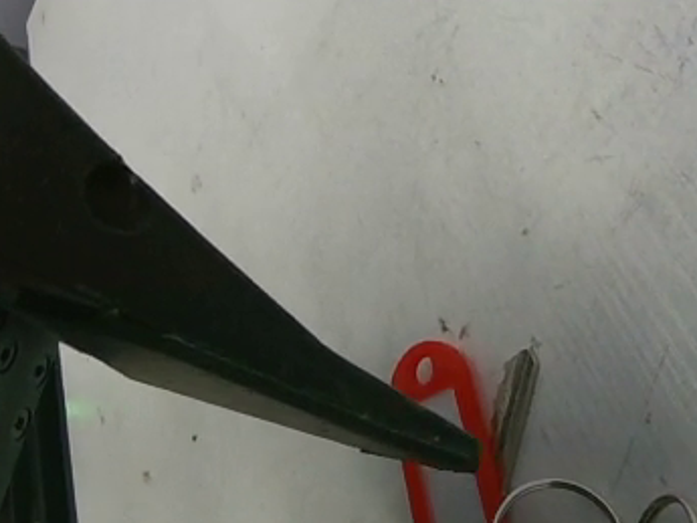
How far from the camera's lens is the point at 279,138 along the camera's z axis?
24.0cm

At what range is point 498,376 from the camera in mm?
153

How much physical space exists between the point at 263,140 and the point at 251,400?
14.8 centimetres

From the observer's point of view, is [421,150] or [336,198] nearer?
[421,150]

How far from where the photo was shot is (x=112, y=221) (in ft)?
0.296

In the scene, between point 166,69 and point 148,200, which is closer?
point 148,200

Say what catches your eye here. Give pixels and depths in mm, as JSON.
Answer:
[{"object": "silver key blade", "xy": [516, 394], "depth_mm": 149}, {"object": "red tag", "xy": [419, 501], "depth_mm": 166}]

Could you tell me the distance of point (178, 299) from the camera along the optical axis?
0.095 m

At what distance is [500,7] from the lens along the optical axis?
0.170m

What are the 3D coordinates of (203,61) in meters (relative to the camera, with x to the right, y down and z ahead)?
(-0.052, -0.073, 0.297)

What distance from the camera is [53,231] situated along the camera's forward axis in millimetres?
83

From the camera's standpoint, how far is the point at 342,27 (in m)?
0.222

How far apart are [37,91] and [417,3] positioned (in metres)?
0.132

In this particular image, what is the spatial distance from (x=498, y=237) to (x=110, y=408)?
0.701ft

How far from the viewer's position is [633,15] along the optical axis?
0.141 meters

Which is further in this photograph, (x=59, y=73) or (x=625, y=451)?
(x=59, y=73)

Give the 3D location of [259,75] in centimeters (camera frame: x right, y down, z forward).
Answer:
(-2.8, -5.9, 25.8)

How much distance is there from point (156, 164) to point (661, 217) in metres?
0.230
